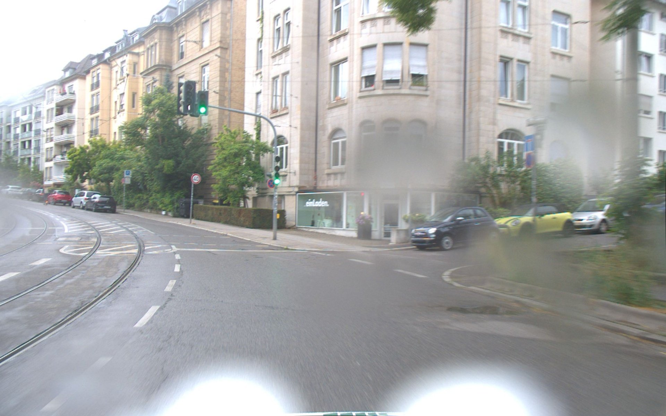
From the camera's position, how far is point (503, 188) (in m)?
29.7

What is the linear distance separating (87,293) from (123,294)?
88cm

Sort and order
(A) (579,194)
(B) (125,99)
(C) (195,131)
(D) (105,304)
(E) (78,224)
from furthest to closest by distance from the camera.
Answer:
(B) (125,99)
(C) (195,131)
(E) (78,224)
(A) (579,194)
(D) (105,304)

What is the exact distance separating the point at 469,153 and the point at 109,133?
52.9 m

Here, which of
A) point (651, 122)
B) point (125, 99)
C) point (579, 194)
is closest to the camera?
point (579, 194)

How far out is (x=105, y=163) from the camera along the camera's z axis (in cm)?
5532

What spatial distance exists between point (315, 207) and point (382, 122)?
19.6 feet

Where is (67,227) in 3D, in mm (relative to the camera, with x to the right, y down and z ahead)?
(-14410, 1164, 29752)

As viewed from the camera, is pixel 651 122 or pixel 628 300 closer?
pixel 628 300

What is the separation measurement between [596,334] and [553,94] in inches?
1148

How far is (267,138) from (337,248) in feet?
51.9

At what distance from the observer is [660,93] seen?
129 feet

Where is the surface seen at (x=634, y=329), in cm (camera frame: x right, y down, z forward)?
(369, 149, 699)

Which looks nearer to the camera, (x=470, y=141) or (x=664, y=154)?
(x=470, y=141)

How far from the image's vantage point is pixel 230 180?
35509mm

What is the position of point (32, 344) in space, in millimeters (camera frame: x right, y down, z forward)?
(-3544, 1542, 6476)

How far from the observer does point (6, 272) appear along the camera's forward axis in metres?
13.4

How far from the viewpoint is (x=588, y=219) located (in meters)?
24.3

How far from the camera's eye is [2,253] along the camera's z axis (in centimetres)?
1757

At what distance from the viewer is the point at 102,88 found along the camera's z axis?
68.4 meters

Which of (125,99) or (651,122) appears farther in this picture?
(125,99)

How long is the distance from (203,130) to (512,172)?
100ft

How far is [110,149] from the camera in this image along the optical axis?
57.7 m
